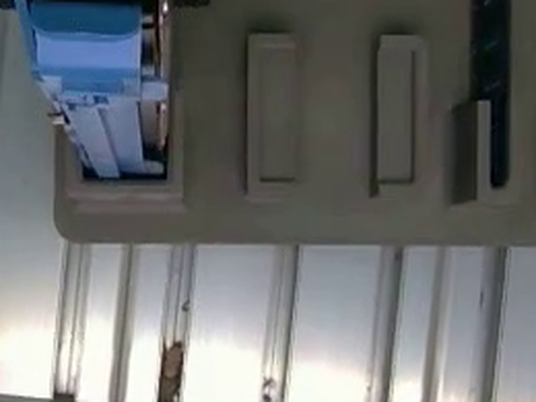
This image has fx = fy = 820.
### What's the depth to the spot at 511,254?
32.4 centimetres

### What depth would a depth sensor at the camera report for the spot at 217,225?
30.4 centimetres

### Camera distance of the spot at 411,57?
31.0 centimetres

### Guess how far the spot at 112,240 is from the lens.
30.1 centimetres

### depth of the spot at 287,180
30.2 centimetres

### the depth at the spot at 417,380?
31.8 centimetres

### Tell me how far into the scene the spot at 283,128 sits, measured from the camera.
30.3 centimetres

